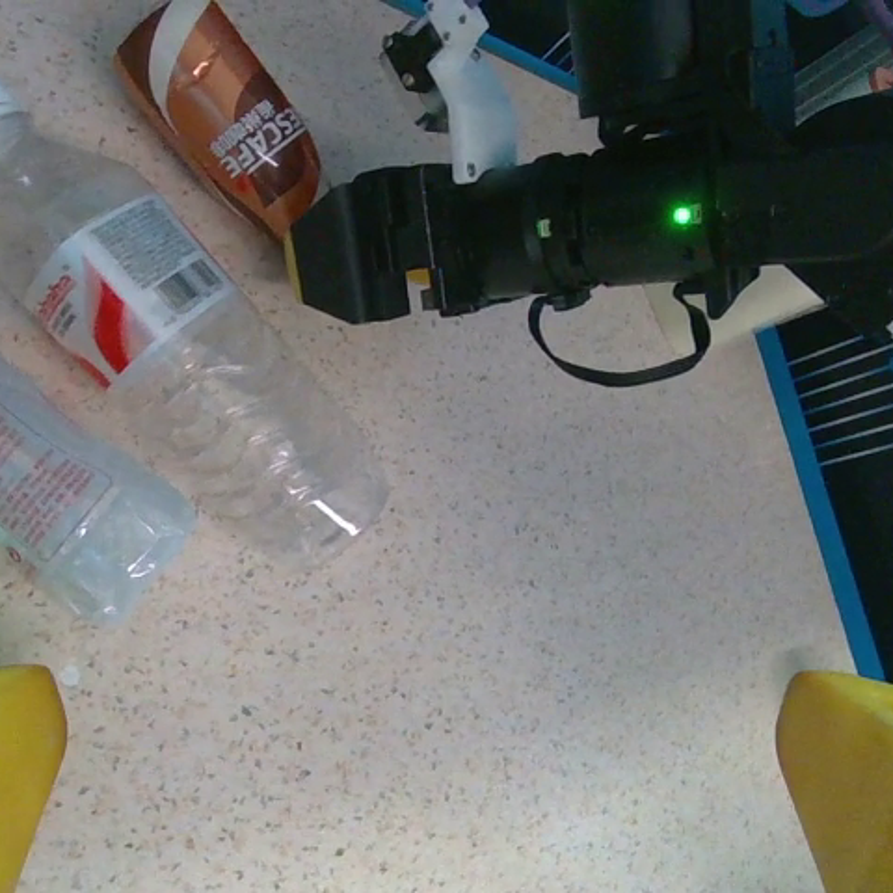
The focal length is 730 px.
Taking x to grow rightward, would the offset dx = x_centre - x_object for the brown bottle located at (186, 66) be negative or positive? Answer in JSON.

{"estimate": "positive"}

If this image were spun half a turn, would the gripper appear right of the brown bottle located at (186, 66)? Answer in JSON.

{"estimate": "no"}

